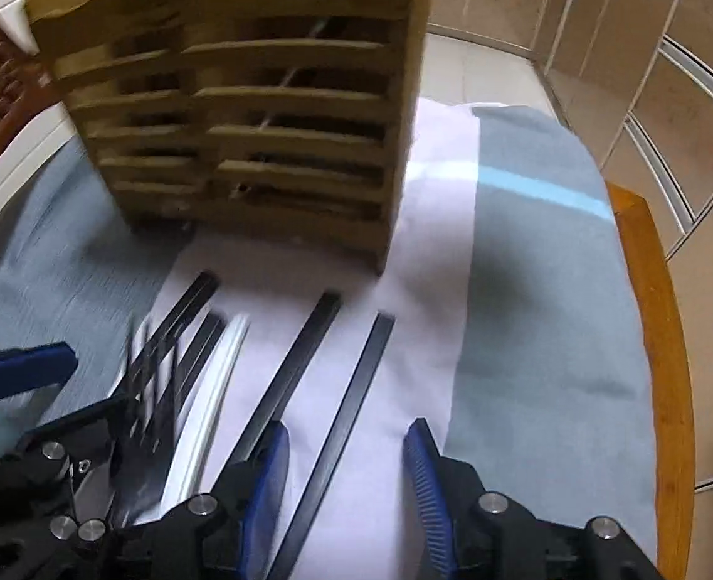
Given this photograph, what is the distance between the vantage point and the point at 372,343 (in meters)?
0.14

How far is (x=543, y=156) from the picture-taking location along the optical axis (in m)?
0.21

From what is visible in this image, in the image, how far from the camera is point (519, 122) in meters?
0.23

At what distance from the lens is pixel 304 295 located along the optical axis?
0.16 meters

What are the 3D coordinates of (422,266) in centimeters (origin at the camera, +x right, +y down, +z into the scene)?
(2.8, -1.0, 16.3)

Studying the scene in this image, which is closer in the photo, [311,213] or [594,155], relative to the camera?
[311,213]

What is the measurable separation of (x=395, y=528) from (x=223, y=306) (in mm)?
108

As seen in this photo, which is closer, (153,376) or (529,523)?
(529,523)

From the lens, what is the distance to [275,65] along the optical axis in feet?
0.32

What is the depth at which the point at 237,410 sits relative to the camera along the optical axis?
0.13 m

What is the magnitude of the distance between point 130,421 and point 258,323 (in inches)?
2.50

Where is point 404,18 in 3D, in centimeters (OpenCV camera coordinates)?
(1.2, -6.8, 7.8)

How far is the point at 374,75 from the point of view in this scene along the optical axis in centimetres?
9.6

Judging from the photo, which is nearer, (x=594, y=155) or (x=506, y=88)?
(x=594, y=155)

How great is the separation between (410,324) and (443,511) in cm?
8.3

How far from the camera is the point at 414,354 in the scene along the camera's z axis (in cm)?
14.0

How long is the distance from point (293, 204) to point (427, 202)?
0.07m

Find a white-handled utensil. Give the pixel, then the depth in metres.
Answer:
(212, 403), 0.125 metres
